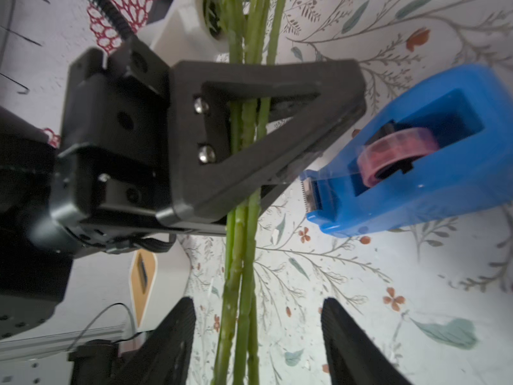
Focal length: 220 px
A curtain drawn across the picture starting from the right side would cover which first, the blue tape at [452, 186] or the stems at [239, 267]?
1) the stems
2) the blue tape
2) the blue tape
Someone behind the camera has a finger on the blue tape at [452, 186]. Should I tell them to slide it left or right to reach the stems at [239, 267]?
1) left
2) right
1) left
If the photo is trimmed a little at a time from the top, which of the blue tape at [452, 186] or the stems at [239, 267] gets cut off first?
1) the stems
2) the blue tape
2) the blue tape
